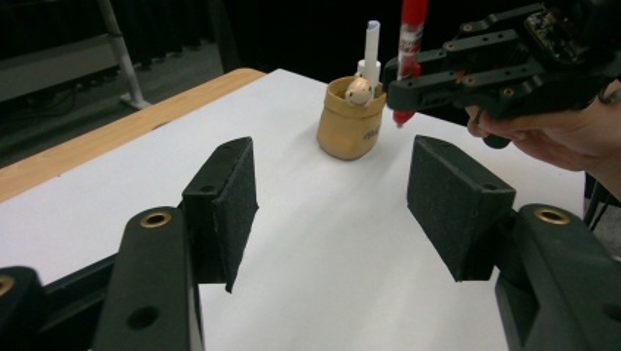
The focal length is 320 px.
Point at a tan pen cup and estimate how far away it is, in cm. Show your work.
Pixel: (347, 132)
Edges: (323, 112), (380, 125)
Size in the image = sqrt((380 - 323)^2 + (125 - 112)^2) = 58 px
Physical size ≈ 7.1 cm
Depth = focal length * physical size / size in the image = 320 * 7.1 / 58 = 39.2 cm
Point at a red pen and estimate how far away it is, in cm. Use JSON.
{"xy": [412, 16], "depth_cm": 16.7}
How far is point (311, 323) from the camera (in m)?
0.242
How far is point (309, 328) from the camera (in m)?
0.239
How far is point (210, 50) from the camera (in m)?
2.513
